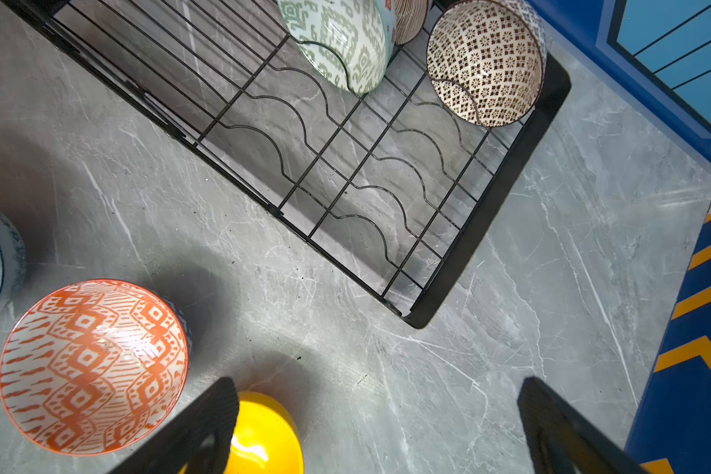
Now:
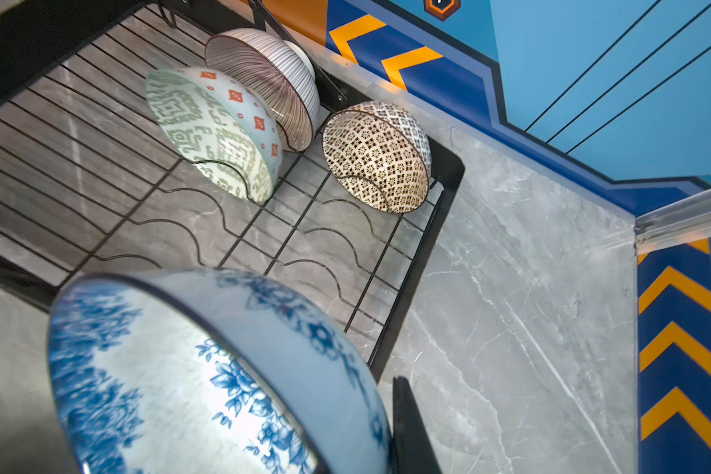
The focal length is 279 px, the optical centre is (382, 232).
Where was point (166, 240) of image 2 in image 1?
[270, 120]
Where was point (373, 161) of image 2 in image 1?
[469, 66]
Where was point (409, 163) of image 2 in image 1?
[509, 73]
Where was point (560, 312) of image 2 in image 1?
[617, 250]
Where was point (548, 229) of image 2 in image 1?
[627, 170]
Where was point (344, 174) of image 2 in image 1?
[439, 77]
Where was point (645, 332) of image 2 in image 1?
[691, 285]
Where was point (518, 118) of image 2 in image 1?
[630, 39]
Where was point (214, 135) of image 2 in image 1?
[320, 13]
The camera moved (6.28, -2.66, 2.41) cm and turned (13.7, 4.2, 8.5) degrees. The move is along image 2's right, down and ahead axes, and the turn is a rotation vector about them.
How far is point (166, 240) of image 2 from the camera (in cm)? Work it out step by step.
Same point in image 1: (270, 120)
Lens distortion: small
With the camera's turn undone = (270, 120) rotated by (-13.7, -4.2, -8.5) degrees = (242, 208)
Shift in x = 242 - 166 = 76 px
Pixels from centre = 242 - 382 = -140 px
Depth = (focal length × move right - pixels from centre × move ahead) / shift = (279 × 6.28 - (-140) × 2.41) / 76 = (1752.12 - (-337.4)) / 76 = 2089.52 / 76 = 27.5 cm
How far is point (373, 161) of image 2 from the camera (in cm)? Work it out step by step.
Same point in image 1: (469, 66)
Lens distortion: small, but non-square pixels can throw off triangulation
Depth ≈ 32.3 cm
